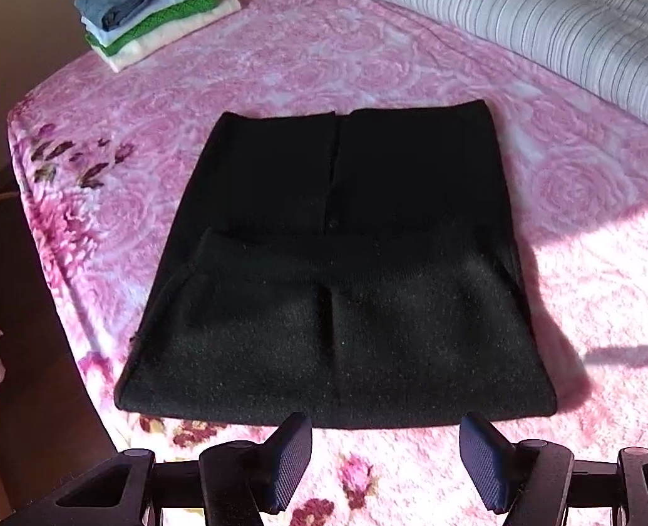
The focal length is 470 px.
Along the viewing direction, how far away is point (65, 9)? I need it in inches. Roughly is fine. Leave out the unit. 59
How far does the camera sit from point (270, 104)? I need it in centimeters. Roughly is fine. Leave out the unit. 72
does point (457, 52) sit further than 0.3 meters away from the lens Yes
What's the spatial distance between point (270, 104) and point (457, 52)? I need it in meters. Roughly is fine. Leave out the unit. 0.33
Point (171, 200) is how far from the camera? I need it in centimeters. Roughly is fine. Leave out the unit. 61
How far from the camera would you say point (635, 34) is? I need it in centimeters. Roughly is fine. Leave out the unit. 56
